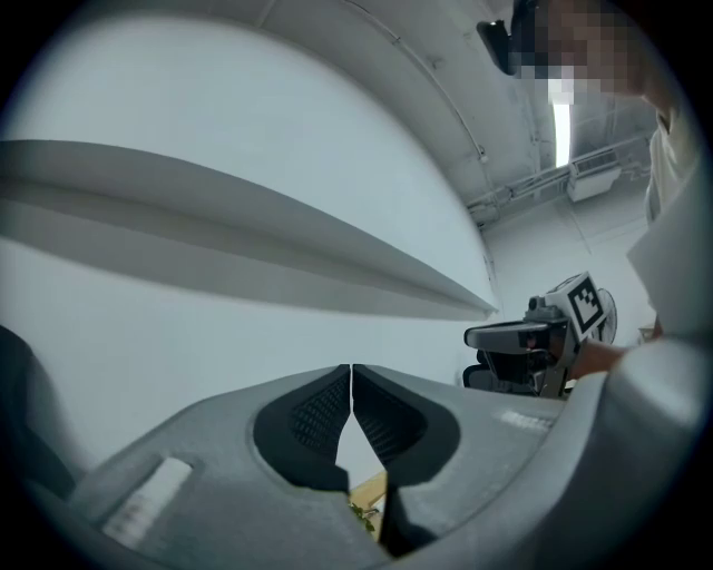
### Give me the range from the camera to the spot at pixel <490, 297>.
168.3 centimetres

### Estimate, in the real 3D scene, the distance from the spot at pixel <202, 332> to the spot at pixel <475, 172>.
298.3 centimetres

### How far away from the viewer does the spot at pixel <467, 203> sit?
233.8 centimetres

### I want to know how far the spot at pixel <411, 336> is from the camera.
68.9 centimetres

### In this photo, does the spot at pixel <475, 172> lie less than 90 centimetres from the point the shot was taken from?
No

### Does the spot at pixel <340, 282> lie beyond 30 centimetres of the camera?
Yes

